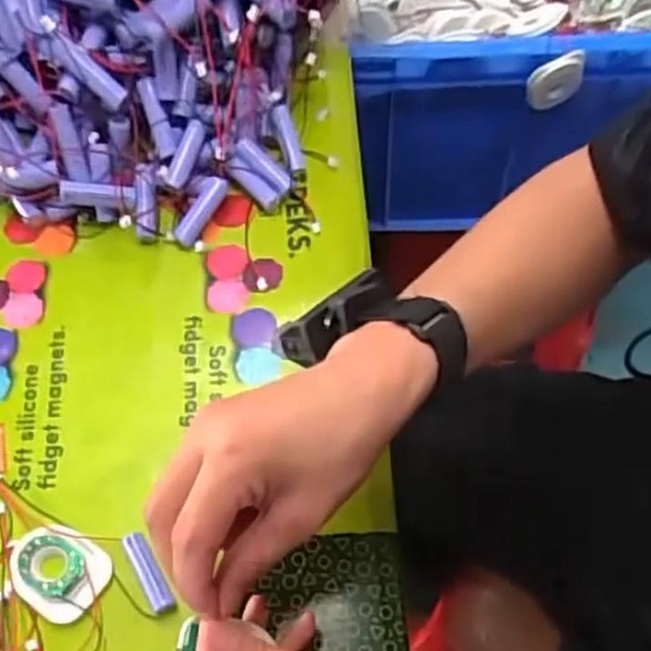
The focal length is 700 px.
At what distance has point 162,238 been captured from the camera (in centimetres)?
51.9

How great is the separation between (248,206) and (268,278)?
64 millimetres

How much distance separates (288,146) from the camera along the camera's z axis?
560mm

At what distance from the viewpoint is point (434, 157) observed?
85.1 centimetres

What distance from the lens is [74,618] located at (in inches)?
14.56

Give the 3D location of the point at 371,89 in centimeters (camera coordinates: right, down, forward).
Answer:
(4.0, -20.7, 74.2)

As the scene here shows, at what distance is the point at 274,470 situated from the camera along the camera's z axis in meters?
0.298

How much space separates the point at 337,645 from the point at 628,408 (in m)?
0.278

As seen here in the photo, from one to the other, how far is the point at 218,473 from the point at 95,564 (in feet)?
0.503

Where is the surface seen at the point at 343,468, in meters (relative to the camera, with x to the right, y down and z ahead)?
(0.008, 0.067, 0.311)

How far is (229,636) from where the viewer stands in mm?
297

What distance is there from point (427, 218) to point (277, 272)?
43.1 cm

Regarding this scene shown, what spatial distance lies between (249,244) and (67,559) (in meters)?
0.250

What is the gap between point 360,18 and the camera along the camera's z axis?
751mm

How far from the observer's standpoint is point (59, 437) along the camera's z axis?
17.42 inches

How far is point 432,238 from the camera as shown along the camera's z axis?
895 millimetres

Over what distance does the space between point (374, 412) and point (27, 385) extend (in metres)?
0.262

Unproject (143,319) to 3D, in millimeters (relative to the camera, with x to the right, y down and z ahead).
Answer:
(-125, 1, 488)
